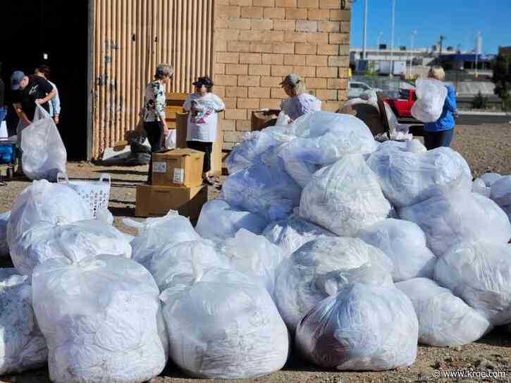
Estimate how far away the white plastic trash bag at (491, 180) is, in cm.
636.7
